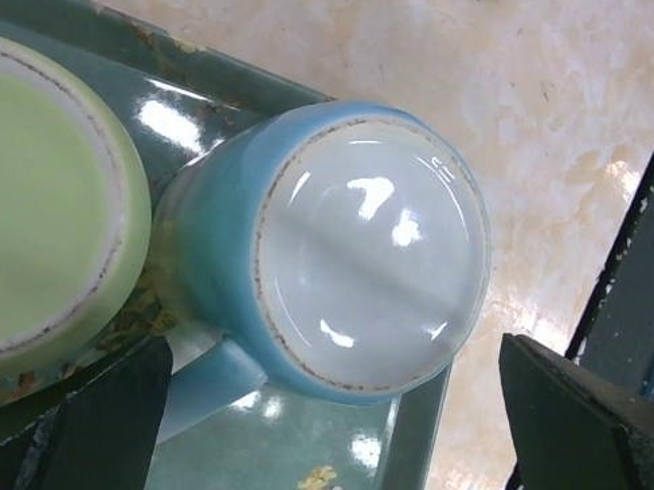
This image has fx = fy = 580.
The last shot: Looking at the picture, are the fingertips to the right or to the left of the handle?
right

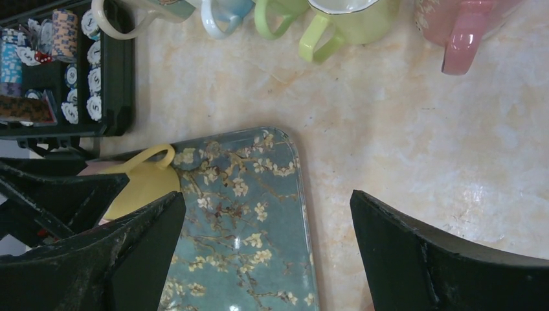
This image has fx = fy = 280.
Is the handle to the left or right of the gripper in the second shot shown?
right

